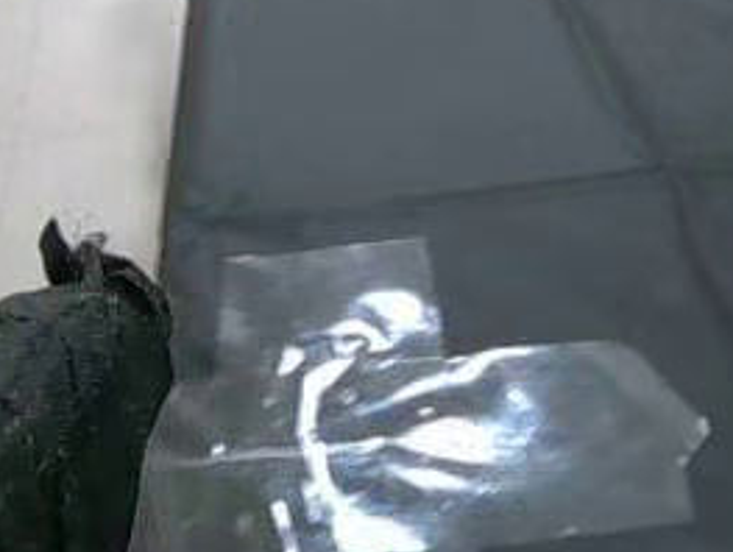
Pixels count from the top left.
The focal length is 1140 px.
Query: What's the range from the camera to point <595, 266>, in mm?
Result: Approximately 275 millimeters.
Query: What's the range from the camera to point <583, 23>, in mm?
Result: Approximately 376 millimeters.
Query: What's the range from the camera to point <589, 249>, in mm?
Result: Approximately 280 millimeters.
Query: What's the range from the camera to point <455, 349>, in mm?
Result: Approximately 256 millimeters.
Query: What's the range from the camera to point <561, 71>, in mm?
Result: Approximately 353 millimeters.
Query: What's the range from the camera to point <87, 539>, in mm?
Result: Approximately 88 millimeters.
